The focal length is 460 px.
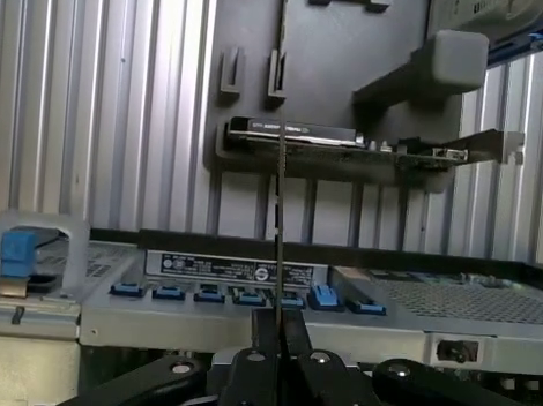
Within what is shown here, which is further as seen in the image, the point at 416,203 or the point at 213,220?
the point at 416,203

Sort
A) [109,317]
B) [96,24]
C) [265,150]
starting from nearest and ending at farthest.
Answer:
[109,317], [265,150], [96,24]

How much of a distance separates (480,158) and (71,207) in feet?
0.973

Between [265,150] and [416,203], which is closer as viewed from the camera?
[265,150]

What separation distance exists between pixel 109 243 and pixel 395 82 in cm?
24.1

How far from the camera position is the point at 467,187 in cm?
39.9

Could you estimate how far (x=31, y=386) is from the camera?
197mm

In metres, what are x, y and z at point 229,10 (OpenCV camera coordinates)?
(-0.034, -0.153, 0.356)

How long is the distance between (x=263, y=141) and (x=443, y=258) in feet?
0.614

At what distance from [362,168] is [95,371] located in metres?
0.252

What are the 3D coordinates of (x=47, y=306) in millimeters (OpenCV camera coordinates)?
(-99, 46, 195)

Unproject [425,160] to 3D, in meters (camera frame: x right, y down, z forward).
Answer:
(0.104, -0.029, 0.315)

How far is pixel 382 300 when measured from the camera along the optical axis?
265 millimetres

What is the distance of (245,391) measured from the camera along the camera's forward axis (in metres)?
0.093

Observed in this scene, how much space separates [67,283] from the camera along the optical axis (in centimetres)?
21.6

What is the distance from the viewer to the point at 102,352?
0.248 metres

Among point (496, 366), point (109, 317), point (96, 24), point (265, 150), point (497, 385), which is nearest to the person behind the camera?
point (109, 317)

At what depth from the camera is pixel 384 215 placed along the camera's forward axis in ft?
1.283

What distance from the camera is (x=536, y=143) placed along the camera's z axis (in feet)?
1.334

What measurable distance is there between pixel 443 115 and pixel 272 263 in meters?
0.187

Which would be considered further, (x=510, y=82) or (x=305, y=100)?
(x=510, y=82)

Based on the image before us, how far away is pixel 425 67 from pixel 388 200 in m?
0.164

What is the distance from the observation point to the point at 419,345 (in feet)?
0.711
